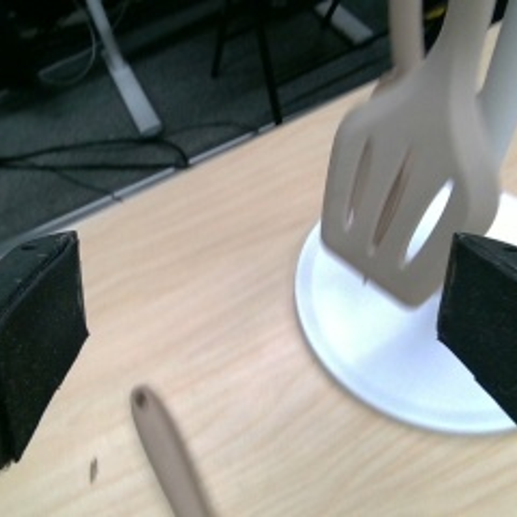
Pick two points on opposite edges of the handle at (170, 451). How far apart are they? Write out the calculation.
Real size ≈ 2.2 cm
Edges: (151, 460), (183, 446)
Size in the image = sqrt((183 - 151)^2 + (460 - 446)^2) = 35 px
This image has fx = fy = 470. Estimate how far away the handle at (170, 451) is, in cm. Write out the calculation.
Depth = focal length * real size / size in the image = 470 * 2.2 / 35 = 29.5 cm
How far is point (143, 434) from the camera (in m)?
0.313
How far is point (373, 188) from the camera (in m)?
0.221
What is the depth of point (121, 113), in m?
1.527
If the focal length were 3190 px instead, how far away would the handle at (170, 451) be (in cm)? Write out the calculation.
Depth = focal length * real size / size in the image = 3190 * 2.2 / 35 = 200.5 cm
